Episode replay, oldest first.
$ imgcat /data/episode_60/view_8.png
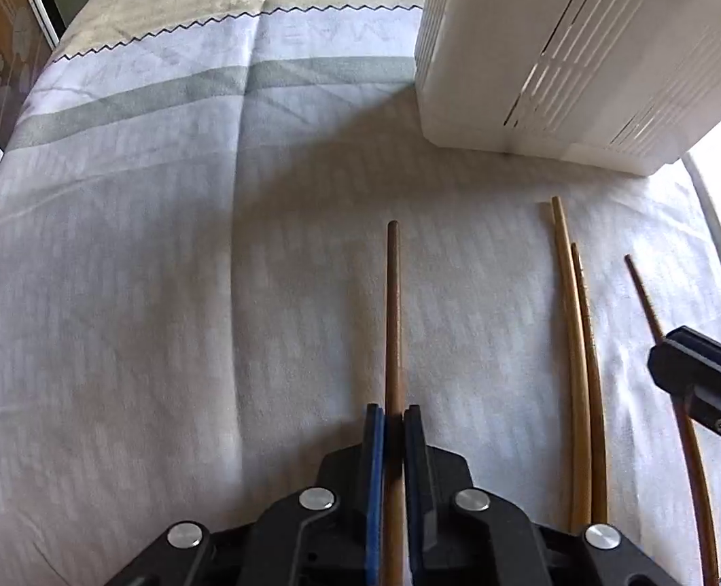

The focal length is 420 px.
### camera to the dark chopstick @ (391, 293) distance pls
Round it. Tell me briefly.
Maybe 6 inches.

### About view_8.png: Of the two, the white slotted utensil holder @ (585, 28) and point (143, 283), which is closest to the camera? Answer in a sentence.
That would be the white slotted utensil holder @ (585, 28).

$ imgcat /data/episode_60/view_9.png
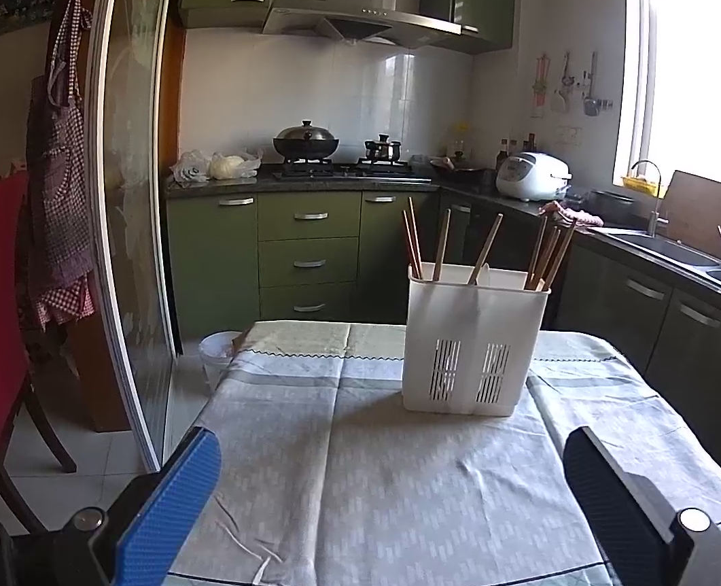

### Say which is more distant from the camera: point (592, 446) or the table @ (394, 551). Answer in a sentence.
The table @ (394, 551) is the more distant one.

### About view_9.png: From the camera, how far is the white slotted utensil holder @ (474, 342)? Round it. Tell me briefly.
Estimated at 16 inches.

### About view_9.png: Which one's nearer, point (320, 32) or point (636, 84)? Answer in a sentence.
The nearer one is point (636, 84).

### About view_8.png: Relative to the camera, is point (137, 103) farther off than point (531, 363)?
Yes.

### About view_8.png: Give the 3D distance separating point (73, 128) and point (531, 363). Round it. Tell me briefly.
Around 9 inches.

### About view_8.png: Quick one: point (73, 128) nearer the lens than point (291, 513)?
No.

